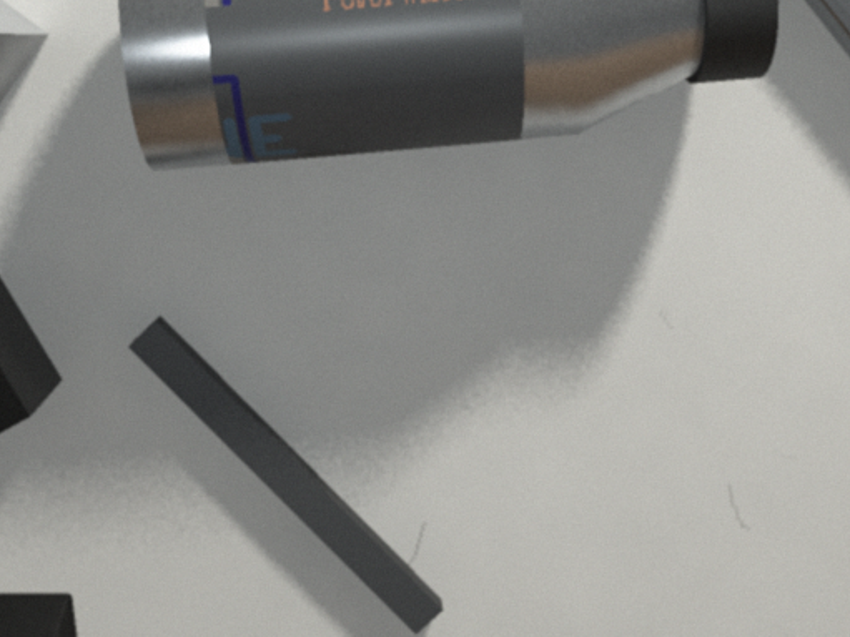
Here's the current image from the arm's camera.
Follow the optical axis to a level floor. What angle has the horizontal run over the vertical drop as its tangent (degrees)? 12 degrees
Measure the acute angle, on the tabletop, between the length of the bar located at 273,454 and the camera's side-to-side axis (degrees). 47 degrees
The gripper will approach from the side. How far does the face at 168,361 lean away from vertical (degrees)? 90 degrees
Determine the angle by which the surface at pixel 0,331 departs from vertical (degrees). 0 degrees
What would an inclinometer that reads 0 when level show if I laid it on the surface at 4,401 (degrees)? 0 degrees
